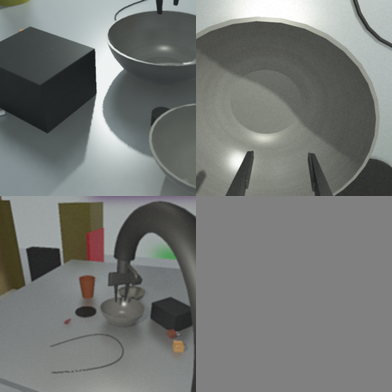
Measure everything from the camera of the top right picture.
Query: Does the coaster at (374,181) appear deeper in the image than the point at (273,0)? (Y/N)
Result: Y.
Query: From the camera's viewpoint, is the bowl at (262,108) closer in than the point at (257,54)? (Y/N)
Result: N.
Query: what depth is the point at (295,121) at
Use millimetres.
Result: 250 mm.
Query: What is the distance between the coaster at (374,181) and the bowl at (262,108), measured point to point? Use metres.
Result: 0.18 m.
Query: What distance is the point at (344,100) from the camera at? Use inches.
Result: 8 in.
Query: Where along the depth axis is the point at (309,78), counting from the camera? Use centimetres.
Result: 22 cm.
